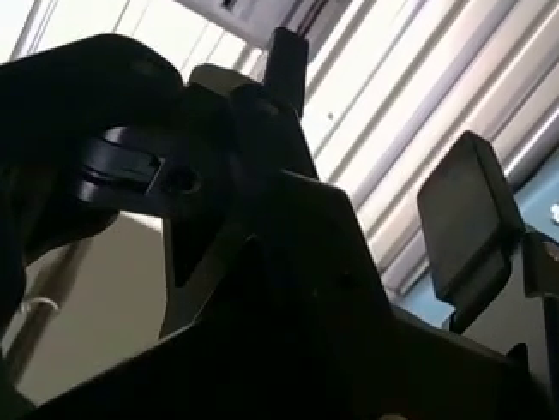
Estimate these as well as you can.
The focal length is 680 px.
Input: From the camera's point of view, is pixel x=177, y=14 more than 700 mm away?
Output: nope
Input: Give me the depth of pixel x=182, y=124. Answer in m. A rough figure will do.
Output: Maybe 0.10 m.
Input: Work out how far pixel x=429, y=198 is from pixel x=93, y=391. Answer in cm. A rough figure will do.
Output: 10 cm or so.
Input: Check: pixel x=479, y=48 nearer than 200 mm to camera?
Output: nope
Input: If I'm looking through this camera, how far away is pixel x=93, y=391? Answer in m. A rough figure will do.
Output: Depth: 0.07 m.
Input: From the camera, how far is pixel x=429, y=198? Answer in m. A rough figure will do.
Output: Somewhere near 0.15 m.
